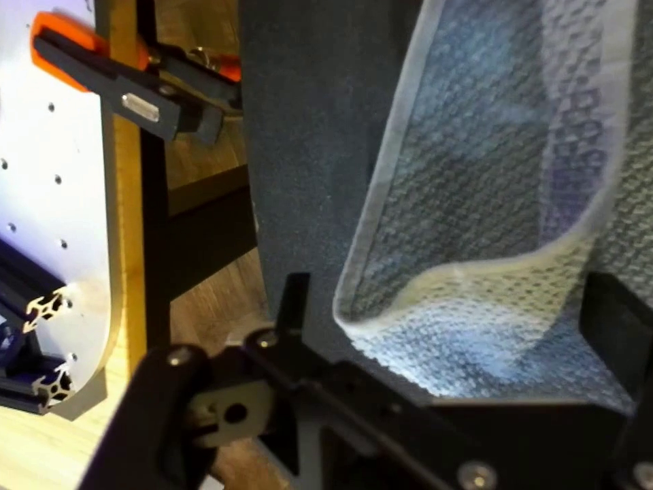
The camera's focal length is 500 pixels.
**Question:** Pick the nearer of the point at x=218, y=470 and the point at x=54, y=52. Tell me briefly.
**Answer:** Looks like the point at x=54, y=52.

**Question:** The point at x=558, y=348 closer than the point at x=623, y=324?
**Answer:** No.

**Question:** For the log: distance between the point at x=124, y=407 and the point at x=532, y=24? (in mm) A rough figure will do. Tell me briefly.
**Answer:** Somewhere around 152 mm.

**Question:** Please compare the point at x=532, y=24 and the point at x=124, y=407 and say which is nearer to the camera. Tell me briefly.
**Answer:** The nearer one is the point at x=124, y=407.

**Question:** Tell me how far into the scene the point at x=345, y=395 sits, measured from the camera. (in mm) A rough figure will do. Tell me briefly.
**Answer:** I'd say 89 mm.

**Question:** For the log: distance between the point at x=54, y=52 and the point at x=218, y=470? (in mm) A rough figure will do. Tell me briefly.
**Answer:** It's about 1479 mm.

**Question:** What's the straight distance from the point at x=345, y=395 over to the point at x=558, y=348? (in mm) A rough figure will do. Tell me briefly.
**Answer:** Just about 108 mm.

